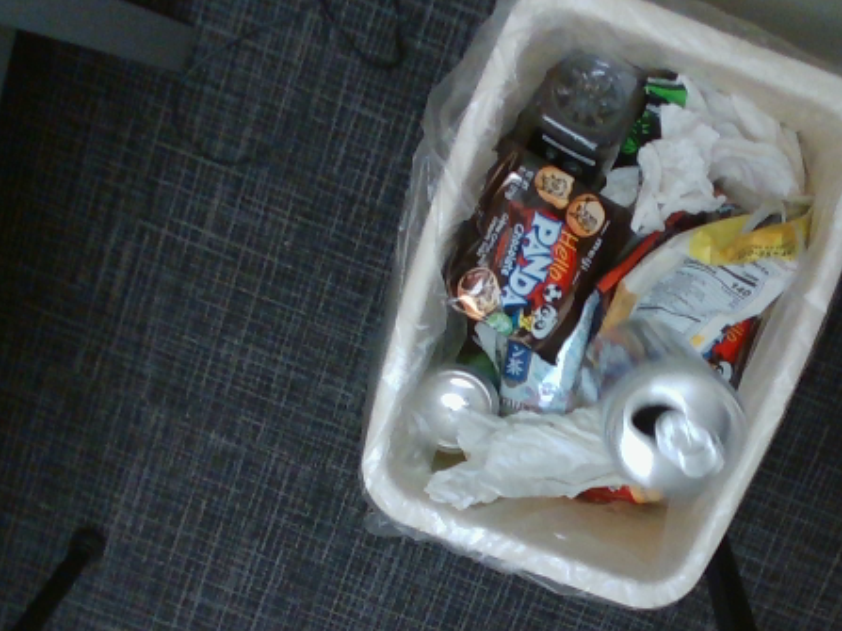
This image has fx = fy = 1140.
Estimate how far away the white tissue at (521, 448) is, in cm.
72.8
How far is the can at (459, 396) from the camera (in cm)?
74.6
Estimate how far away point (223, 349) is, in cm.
110.8
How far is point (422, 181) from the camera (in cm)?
67.8
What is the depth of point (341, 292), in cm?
109.0
